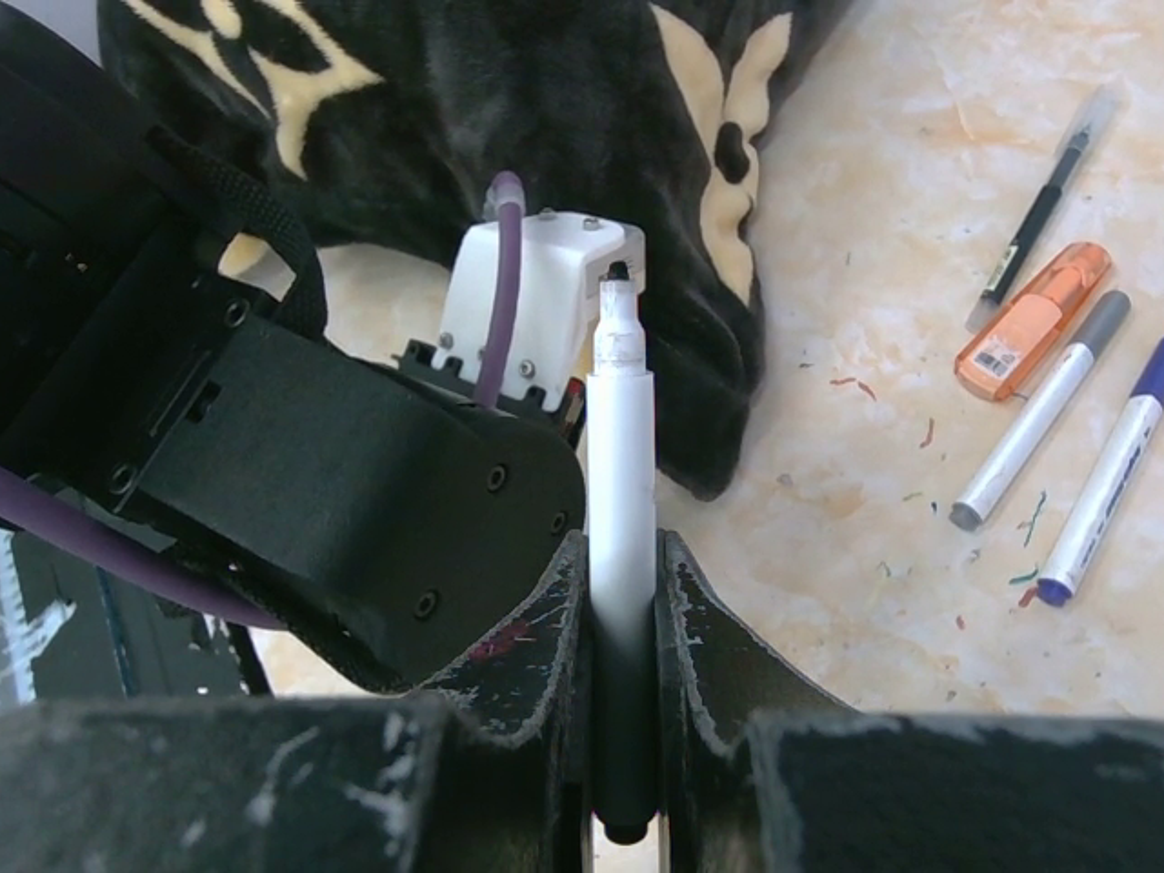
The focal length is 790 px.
- If the image centre were the origin and the x-axis pointed right, would the white marker located at (1046, 404)'s x value be positive or negative?
A. negative B. positive
- B. positive
- Would the right arm have the shorter reach to the white marker located at (1046, 404), if arms stood at the photo's left and right edges?
A. yes B. no
- A. yes
